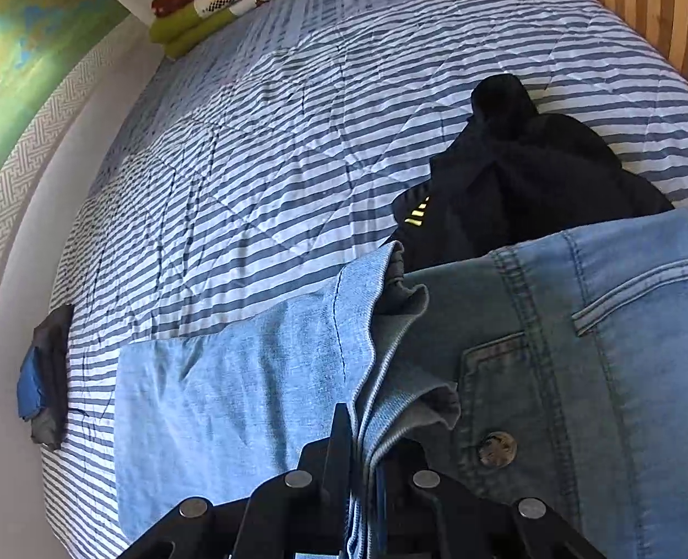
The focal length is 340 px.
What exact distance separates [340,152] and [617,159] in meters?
0.249

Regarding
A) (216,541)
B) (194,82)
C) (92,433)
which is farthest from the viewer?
(194,82)

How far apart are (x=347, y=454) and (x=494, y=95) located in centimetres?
28.0

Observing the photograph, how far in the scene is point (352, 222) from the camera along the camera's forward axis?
27.9 centimetres

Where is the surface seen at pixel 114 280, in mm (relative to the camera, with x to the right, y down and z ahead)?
(-395, -11, 490)

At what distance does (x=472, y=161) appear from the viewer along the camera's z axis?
0.595 ft

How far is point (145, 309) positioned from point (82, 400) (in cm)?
26.1

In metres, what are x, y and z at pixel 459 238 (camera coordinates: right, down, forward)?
(0.064, -0.024, 0.184)

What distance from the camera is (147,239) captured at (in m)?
0.468

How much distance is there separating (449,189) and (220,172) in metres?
0.334

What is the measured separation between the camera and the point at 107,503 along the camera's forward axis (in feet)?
1.092

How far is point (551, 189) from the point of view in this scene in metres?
0.163

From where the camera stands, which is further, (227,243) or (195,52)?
(195,52)

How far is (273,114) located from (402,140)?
0.696 feet

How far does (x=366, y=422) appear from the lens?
96 mm

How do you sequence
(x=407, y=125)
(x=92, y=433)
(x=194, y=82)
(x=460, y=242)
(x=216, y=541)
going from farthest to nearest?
(x=194, y=82) > (x=92, y=433) > (x=407, y=125) > (x=460, y=242) > (x=216, y=541)

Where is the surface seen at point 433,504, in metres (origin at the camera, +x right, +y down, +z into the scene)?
(0.020, 0.050, 0.062)

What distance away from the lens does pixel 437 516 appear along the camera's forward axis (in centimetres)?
5.8

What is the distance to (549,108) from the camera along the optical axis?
23.6 cm

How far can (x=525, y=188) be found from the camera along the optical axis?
0.170 metres

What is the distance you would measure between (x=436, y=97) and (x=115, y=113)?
125.9cm

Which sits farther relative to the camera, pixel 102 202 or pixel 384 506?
pixel 102 202

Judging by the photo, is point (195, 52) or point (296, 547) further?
point (195, 52)
